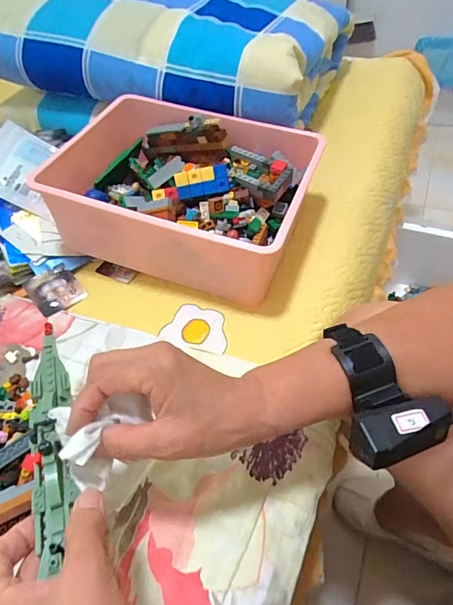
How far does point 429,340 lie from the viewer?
306 mm

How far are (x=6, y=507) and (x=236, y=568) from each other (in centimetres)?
19.2

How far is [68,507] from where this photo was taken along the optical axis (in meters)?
0.270

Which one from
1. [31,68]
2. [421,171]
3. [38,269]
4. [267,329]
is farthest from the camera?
[421,171]

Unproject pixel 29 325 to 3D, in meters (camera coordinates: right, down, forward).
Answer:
(-0.237, 0.028, 0.496)

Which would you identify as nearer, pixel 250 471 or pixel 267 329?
pixel 250 471

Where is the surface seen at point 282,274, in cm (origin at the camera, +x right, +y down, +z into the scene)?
(7.3, -3.6, 53.7)

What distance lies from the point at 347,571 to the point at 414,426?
0.578 m

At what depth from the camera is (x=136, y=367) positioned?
272 millimetres

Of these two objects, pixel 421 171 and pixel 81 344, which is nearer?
pixel 81 344

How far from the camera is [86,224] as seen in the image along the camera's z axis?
48.7 cm

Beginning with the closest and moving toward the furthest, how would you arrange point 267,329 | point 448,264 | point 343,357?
1. point 343,357
2. point 267,329
3. point 448,264

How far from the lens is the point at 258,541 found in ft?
1.108

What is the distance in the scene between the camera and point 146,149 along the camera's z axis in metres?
0.625

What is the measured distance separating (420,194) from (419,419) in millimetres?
1178

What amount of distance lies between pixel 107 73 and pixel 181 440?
576 mm

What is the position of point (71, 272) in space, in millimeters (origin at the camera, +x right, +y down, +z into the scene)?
(-206, -39, 546)

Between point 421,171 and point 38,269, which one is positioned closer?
point 38,269

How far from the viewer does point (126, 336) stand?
468 mm

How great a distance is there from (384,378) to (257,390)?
0.094 m

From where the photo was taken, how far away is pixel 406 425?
280 millimetres

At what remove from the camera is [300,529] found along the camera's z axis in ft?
1.162

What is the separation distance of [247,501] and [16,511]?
19.0 centimetres
